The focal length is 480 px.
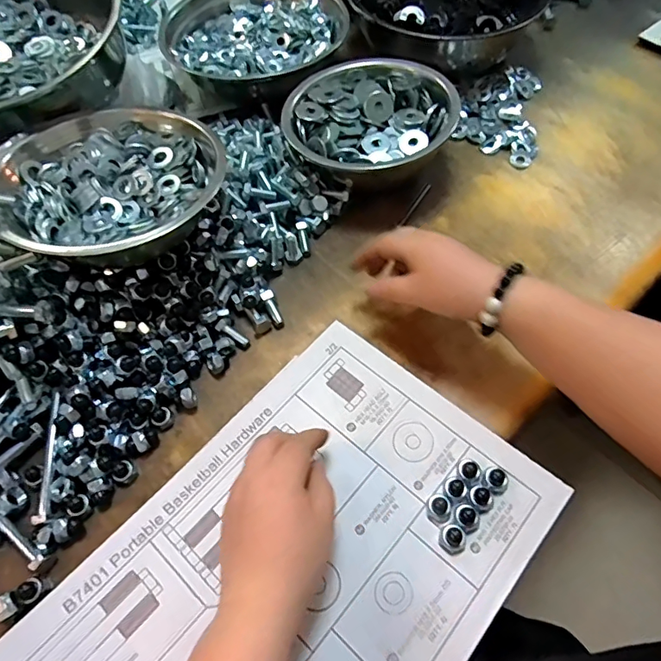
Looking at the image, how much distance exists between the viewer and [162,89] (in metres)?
0.575

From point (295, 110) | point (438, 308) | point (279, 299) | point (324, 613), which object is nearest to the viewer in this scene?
point (324, 613)

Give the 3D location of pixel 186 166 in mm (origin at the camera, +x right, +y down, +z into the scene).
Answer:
(-128, -145, 430)

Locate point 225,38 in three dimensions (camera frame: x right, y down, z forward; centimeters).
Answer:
(-13.5, -37.6, 62.3)

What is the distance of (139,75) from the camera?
0.550m

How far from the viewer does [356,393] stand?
392 mm

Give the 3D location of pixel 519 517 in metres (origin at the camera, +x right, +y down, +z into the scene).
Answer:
(0.132, 0.130, 0.337)

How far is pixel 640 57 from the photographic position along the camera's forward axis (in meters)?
0.631

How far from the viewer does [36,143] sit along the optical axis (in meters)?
0.382

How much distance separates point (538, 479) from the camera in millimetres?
348

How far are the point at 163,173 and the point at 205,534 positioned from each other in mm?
298

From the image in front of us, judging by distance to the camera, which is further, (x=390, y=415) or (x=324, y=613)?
(x=390, y=415)

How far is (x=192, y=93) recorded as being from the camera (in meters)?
0.614

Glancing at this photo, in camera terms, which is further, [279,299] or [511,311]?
[279,299]

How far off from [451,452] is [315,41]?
0.522m

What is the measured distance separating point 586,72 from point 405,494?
0.594 meters

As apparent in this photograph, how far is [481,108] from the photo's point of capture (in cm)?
57.9

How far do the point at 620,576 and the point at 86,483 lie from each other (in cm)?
116.0

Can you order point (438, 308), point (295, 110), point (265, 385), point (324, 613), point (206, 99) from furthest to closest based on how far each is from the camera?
point (206, 99), point (295, 110), point (265, 385), point (438, 308), point (324, 613)

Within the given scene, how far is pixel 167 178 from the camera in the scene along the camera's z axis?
42.0 centimetres

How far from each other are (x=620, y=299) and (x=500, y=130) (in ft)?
0.794

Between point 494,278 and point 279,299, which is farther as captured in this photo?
point 279,299

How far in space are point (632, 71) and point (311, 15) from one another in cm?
41.2
